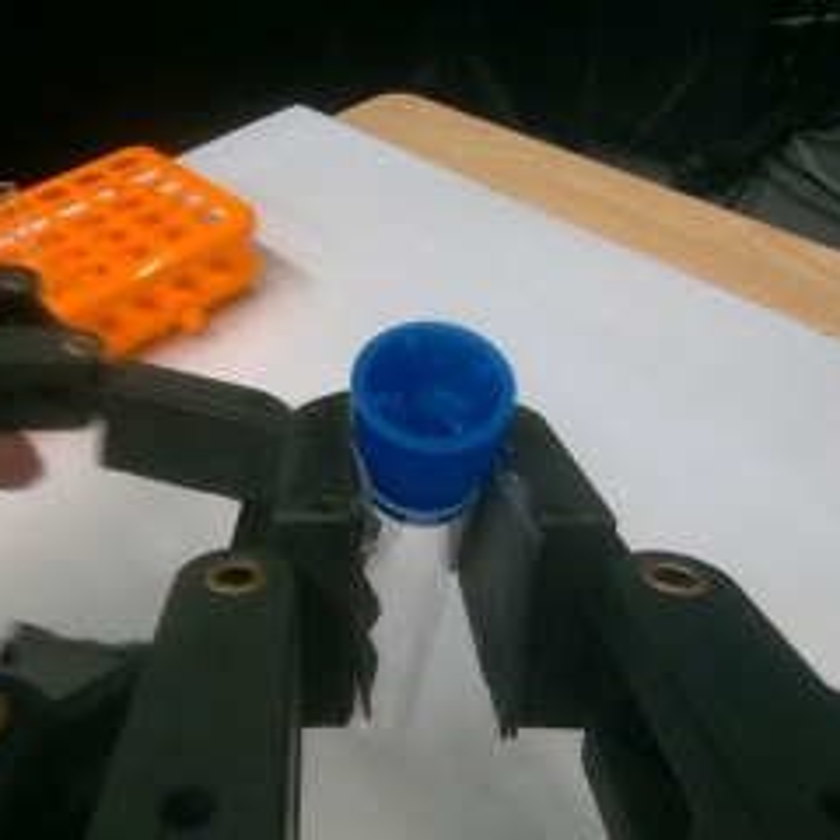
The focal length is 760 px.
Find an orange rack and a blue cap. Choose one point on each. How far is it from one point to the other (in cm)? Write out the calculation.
Orange rack: at (131, 236), depth ≈ 37.4 cm
Blue cap: at (432, 376), depth ≈ 9.3 cm
Difference in the image plane ≈ 14.0 cm
Depth difference = 37.4 - 9.3 = 28.1 cm
Distance = √(difference in the image plane² + depth difference²) = √(14.0² + 28.1²) = 31.4 cm
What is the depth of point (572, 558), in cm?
7.5
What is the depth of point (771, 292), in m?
0.394
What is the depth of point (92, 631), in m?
0.273
